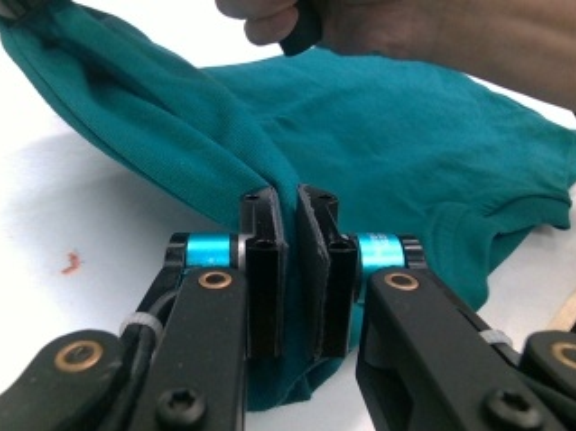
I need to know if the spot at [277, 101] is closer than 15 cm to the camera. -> No.
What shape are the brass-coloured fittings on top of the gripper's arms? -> Round, like rings
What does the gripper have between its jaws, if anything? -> It has a fold of teal fabric between its jaws.
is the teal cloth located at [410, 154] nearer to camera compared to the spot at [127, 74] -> No.
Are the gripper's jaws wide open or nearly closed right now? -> Nearly closed
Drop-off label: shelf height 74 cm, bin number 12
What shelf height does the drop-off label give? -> The label gives a shelf height of 74 cm.
